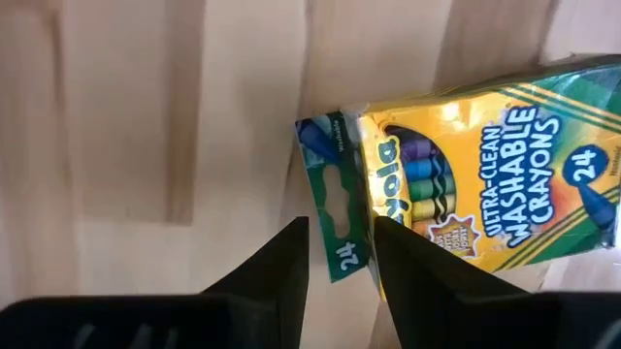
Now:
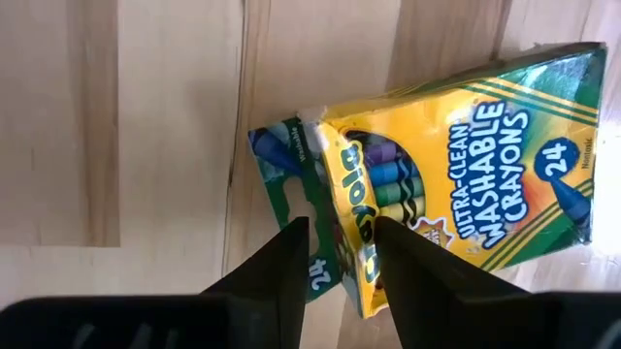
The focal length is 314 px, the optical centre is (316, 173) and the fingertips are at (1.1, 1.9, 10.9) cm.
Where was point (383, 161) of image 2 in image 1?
[418, 157]
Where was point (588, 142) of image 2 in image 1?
[618, 150]
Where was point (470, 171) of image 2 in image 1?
[500, 172]
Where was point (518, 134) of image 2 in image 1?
[549, 139]
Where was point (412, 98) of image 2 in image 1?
[448, 98]
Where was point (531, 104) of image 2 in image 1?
[562, 110]
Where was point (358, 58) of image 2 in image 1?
[408, 59]
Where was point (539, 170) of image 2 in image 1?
[568, 175]
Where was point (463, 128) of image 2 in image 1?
[495, 130]
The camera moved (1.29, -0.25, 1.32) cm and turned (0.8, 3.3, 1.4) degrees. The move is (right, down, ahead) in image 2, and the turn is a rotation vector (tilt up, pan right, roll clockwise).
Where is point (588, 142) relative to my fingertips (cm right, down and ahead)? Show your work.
Match in image 1: (618, 150)
Lens distortion: small
Corrected for the turn = (618, 150) rotated by (-0.8, -3.3, -1.4) degrees = (584, 149)
Parallax in y = 149 − 142 = 7 px, too small to triangulate
Depth by eye ≈ 11.2 cm
Right of the camera = (x − centre x) × depth ÷ focal length = (588 − 316) × 11.2 ÷ 314 = 9.7 cm
Down from the camera = (y − centre y) × depth ÷ focal length = (142 − 173) × 11.2 ÷ 314 = -1.1 cm
Offset = (right, down, depth) − fingertips = (9.7, -1.1, 11.2) − (1.1, 1.9, 10.9) = (8.6, -3.0, 0.3) cm
Between the fingers? no
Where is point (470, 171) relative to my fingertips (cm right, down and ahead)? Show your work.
Match in image 1: (500, 172)
Lens distortion: small
Corrected for the turn = (500, 172) rotated by (-0.8, -3.3, -1.4) degrees = (476, 172)
Parallax in x = 476 − 470 = 6 px, too small to triangulate
Depth by eye ≈ 10.6 cm
Right of the camera = (x − centre x) × depth ÷ focal length = (470 − 316) × 10.6 ÷ 314 = 5.2 cm
Down from the camera = (y − centre y) × depth ÷ focal length = (171 − 173) × 10.6 ÷ 314 = -0.1 cm
Offset = (right, down, depth) − fingertips = (5.2, -0.1, 10.6) − (1.1, 1.9, 10.9) = (4.1, -2.0, -0.3) cm
Between the fingers? no
